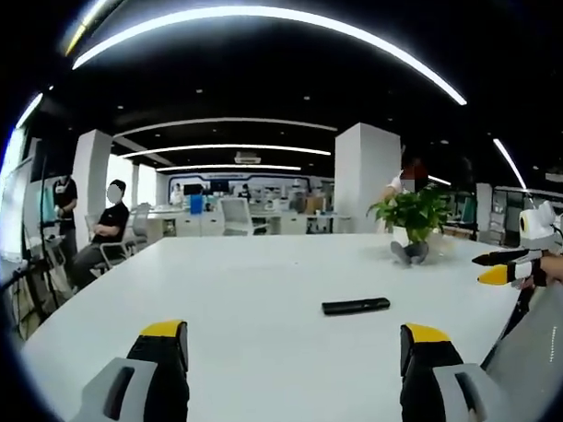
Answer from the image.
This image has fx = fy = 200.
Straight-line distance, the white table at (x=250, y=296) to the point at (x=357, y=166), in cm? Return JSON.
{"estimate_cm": 309.4}
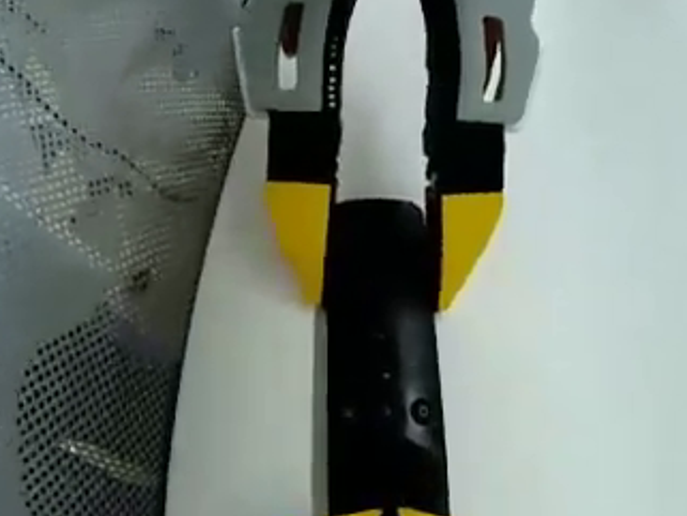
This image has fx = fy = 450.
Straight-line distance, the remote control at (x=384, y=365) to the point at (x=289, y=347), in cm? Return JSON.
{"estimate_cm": 3.5}
